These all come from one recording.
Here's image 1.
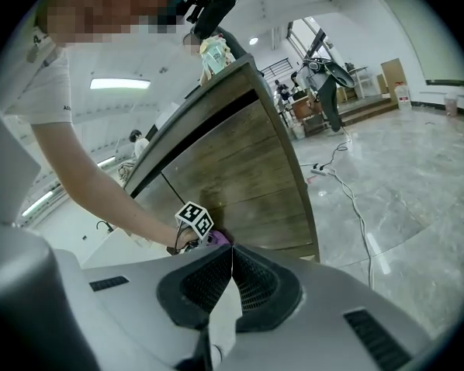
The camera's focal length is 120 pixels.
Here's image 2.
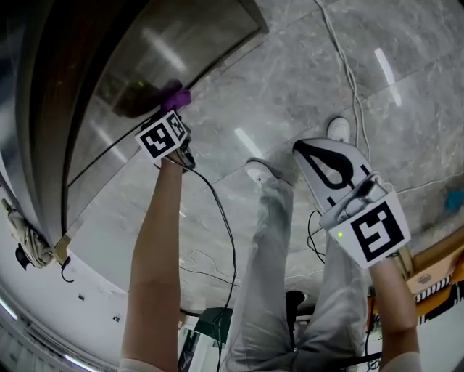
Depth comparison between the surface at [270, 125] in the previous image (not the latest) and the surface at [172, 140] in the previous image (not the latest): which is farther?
the surface at [172, 140] in the previous image (not the latest)
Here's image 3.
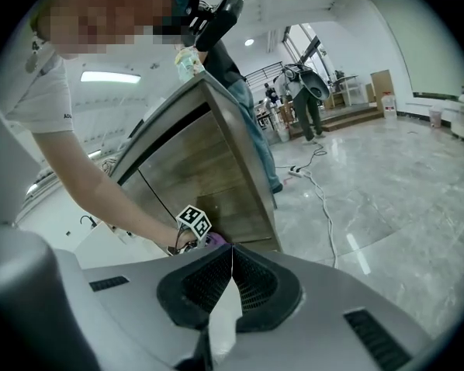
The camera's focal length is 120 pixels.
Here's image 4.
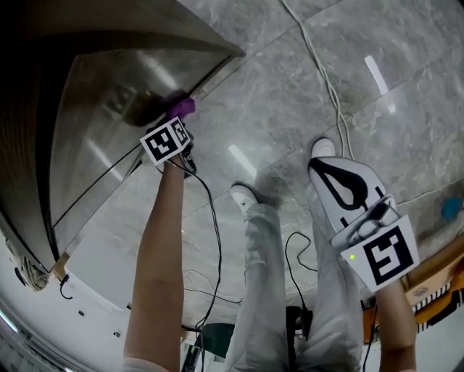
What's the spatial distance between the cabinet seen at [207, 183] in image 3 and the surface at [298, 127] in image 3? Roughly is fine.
266cm
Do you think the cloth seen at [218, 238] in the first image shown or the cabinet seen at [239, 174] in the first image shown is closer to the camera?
the cabinet
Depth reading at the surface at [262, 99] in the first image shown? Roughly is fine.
19cm
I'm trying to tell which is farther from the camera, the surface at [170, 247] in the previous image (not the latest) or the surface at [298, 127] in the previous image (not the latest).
the surface at [298, 127] in the previous image (not the latest)
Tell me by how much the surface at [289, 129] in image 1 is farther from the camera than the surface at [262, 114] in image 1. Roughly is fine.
219cm
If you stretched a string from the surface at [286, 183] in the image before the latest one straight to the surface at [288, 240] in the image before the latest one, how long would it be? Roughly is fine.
61cm
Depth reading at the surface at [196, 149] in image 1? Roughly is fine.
29cm
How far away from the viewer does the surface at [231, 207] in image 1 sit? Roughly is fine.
35cm
